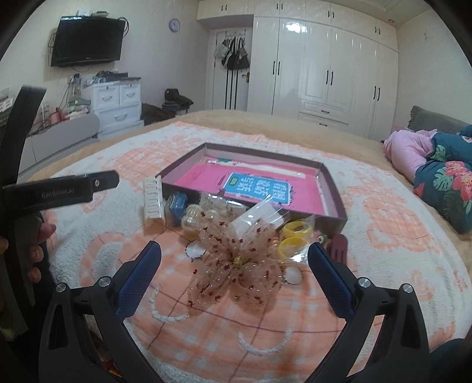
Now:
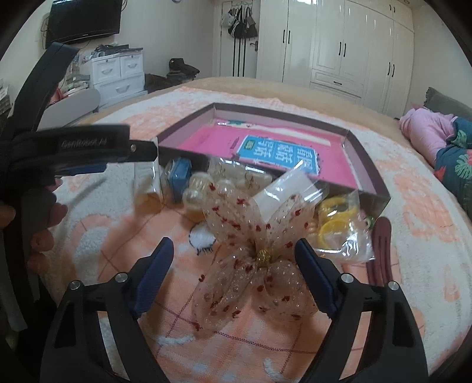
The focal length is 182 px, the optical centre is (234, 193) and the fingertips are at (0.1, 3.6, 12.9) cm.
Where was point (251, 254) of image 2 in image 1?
[229, 259]
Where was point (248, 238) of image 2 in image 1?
[227, 248]
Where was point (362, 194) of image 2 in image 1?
[318, 217]
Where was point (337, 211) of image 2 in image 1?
[295, 231]
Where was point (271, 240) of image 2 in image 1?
[243, 250]
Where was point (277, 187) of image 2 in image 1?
[249, 215]
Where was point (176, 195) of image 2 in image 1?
[176, 220]
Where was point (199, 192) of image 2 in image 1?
[193, 218]
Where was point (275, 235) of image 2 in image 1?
[245, 246]
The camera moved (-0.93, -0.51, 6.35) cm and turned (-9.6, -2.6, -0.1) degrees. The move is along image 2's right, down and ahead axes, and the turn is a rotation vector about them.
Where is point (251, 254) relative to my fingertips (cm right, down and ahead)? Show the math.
In image 1: (229, 259)
Lens distortion: too large to triangulate
Depth ≈ 11.3 cm
Right of the camera ≈ 1.1 cm
Down from the camera ≈ 4.0 cm
From the fingertips = (right, down, depth) - fingertips = (1.1, 4.0, 11.3) - (0.1, 3.6, 12.9) = (1.0, 0.4, -1.6) cm
If I closed now, would that point be between the fingertips? yes
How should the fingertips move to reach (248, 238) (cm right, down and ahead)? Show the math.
In image 1: (227, 248)
Lens distortion: small
Corrected for the turn = (227, 248) rotated by (9.6, 2.6, 0.1) degrees = (235, 216)
Disparity in y = 216 - 238 = -22 px
Pixels from centre = 216 - 193 = 23 px
Depth = (focal length · move down - pixels from centre · move ahead) / disparity = (182 · (-0.51) - 23 · 6.35) / (-22) = (-92.82 - 146.05) / (-22) = -238.87 / (-22) = 10.9 cm
Right of the camera = (x - centre x) · depth / focal length = (248 - 234) · 10.9 / 182 = 0.8 cm
Down from the camera = (y - centre y) · depth / focal length = (238 - 193) · 10.9 / 182 = 2.7 cm
From the fingertips = (right, down, depth) - fingertips = (0.8, 2.7, 10.9) - (0.1, 3.6, 12.9) = (0.7, -0.9, -2.0) cm
If I closed now, would that point be between the fingertips? maybe
